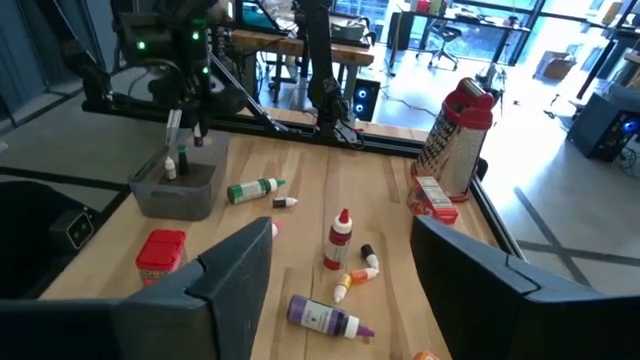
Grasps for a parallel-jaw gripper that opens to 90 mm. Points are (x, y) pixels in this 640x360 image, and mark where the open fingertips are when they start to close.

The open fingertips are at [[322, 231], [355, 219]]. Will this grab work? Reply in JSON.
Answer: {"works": true}

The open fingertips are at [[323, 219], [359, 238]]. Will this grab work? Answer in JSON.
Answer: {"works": true}

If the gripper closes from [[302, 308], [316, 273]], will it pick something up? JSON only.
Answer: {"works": false, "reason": "finger_hits_object"}

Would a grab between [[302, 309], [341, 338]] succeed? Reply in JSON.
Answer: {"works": false, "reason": "too_narrow"}

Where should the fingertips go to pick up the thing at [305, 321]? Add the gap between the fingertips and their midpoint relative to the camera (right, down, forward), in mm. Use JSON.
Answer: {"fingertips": [[322, 349], [332, 305]], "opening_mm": 68, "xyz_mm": [14, 204, 444]}

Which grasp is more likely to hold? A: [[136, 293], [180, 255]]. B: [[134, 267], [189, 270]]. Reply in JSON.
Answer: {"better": "B", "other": "finger_hits_object"}

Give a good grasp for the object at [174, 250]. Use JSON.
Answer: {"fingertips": [[130, 277], [195, 250]]}

